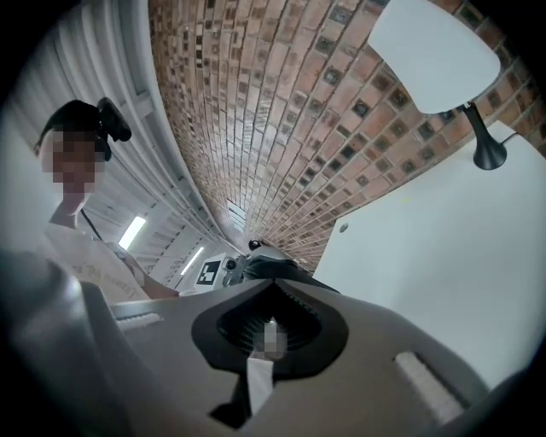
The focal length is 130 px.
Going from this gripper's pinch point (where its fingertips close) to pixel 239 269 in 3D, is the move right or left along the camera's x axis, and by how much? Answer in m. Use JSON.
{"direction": "left", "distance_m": 0.058}

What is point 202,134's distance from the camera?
2.493ft

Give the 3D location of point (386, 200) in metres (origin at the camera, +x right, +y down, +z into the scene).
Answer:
(0.418, -0.060, 0.395)

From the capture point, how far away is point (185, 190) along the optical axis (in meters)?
2.149

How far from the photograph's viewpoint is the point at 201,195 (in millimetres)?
2196

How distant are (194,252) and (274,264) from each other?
479.4cm

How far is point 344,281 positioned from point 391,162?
42.5cm

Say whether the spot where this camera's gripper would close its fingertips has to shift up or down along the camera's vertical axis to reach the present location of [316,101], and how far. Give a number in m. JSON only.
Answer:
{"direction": "up", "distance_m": 0.416}

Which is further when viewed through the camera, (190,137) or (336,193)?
(190,137)

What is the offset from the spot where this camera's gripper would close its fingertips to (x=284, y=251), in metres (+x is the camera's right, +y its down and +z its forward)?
(0.139, 0.466, 1.751)

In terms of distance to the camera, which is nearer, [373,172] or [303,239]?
[373,172]

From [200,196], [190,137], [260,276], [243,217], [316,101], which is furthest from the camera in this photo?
[200,196]

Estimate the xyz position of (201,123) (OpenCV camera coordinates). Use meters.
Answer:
(-0.483, -0.608, 0.668)

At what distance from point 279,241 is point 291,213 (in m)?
0.748

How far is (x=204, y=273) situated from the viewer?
22.6cm

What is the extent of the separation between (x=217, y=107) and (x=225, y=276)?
768 mm

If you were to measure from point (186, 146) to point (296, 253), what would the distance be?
1.751m

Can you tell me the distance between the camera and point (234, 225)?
8.142 feet

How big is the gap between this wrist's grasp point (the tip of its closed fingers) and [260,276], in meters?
0.050

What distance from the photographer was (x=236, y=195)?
48.97 inches

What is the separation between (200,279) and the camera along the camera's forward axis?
21.9 cm

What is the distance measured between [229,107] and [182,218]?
103.20 inches

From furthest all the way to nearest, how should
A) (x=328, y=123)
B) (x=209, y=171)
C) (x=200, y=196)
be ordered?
1. (x=200, y=196)
2. (x=209, y=171)
3. (x=328, y=123)

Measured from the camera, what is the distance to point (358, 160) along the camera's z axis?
1.299 ft

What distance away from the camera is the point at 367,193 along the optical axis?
47.0cm

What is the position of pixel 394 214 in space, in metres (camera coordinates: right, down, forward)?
(0.382, -0.005, 0.328)

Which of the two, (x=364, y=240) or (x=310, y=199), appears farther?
(x=310, y=199)
